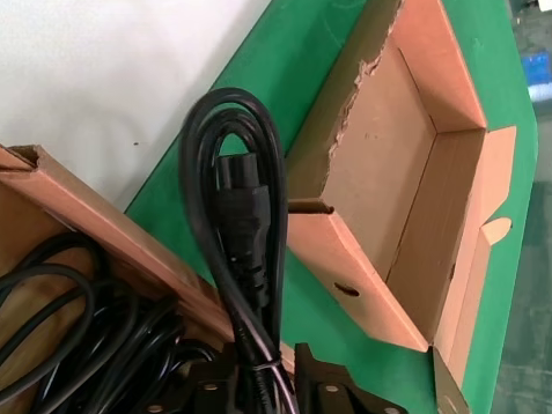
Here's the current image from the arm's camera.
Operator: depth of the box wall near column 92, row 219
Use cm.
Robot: approximately 16 cm
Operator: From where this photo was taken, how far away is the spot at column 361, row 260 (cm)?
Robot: approximately 28 cm
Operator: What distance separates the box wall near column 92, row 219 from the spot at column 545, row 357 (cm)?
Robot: approximately 438 cm
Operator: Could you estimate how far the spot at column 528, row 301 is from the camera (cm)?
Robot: approximately 353 cm
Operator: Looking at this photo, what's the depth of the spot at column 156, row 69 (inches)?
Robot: approximately 10 in
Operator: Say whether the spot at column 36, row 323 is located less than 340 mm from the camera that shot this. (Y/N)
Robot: Y
